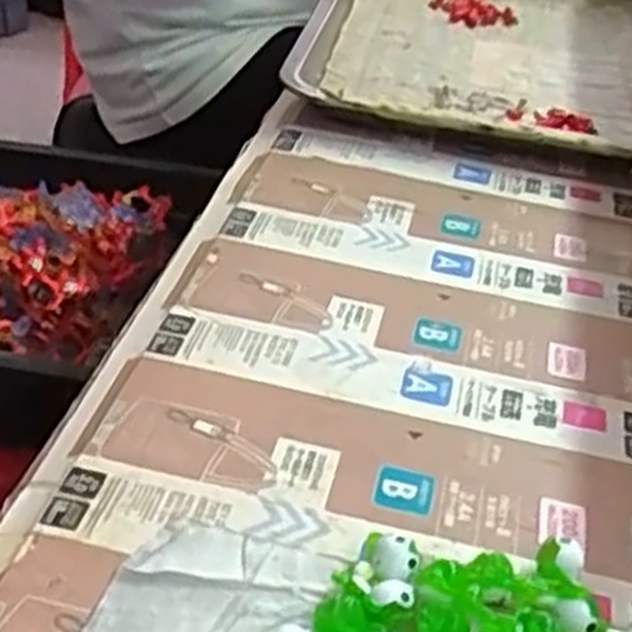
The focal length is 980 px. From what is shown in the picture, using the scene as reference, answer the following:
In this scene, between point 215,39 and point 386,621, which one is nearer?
point 386,621

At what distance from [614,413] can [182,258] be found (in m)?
0.205

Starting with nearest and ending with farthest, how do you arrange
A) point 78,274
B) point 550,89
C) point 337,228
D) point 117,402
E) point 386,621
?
point 386,621
point 117,402
point 337,228
point 550,89
point 78,274

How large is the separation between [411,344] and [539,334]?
0.195 feet

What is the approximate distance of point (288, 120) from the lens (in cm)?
58.0

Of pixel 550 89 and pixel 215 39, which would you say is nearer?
pixel 550 89

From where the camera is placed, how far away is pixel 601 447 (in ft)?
1.220

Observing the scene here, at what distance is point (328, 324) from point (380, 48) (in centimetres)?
32.9

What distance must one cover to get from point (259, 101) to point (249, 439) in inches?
32.09

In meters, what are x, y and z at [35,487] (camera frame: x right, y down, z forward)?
(-0.096, 0.059, 0.332)

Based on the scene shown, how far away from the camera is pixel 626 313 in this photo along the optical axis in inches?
17.59

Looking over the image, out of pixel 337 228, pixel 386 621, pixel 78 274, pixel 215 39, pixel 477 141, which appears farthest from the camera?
pixel 215 39

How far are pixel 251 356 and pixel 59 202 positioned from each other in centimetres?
46.5

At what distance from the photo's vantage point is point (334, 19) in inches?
29.83

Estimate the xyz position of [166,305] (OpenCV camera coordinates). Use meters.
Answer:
(-0.064, -0.004, 0.419)

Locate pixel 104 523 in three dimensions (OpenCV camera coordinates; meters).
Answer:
(-0.069, 0.067, 0.315)

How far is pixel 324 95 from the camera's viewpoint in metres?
0.568

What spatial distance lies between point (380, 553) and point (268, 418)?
0.086 metres

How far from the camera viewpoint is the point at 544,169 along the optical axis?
55.7cm

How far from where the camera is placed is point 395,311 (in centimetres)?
42.9

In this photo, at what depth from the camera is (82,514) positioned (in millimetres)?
319

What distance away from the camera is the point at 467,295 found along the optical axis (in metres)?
0.446

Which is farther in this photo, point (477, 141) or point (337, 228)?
point (477, 141)
